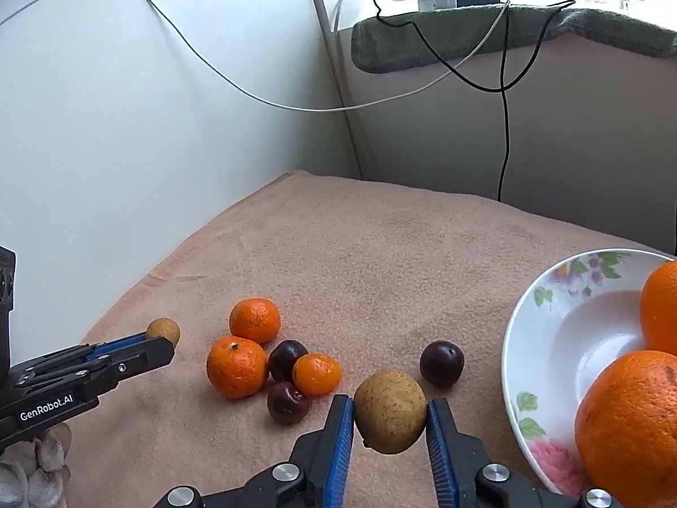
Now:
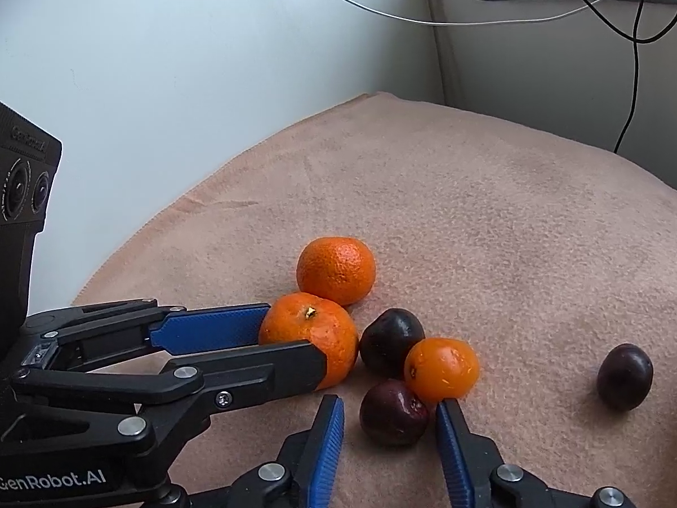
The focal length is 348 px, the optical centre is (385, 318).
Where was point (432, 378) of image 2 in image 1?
[305, 377]
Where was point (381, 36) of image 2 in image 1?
[295, 120]
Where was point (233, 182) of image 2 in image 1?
[185, 260]
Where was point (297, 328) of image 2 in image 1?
[226, 356]
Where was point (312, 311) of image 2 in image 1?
[234, 344]
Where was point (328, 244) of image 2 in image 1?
[246, 303]
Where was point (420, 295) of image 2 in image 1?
[310, 331]
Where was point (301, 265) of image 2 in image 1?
[231, 319]
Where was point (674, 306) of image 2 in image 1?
[501, 309]
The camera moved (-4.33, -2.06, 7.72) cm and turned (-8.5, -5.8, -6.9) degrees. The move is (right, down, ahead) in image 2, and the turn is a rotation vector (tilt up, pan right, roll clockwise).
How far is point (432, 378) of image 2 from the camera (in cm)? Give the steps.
Match in image 1: (305, 377)
Lens distortion: small
Without the rotation = (305, 377) rotated by (8.5, 5.8, 6.9) degrees = (339, 317)
Parallax in x = 339 - 432 = -93 px
Pixels from centre = 339 - 385 = -46 px
Depth = (focal length × move right - pixels from centre × move ahead) / parallax = (348 × (-4.33) - (-46) × 7.72) / (-93) = (-1506.84 - (-355.12)) / (-93) = -1151.72 / (-93) = 12.4 cm
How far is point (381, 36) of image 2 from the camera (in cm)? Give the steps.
Match in image 1: (295, 120)
Lens distortion: too large to triangulate
Estimated depth ≈ 31.2 cm
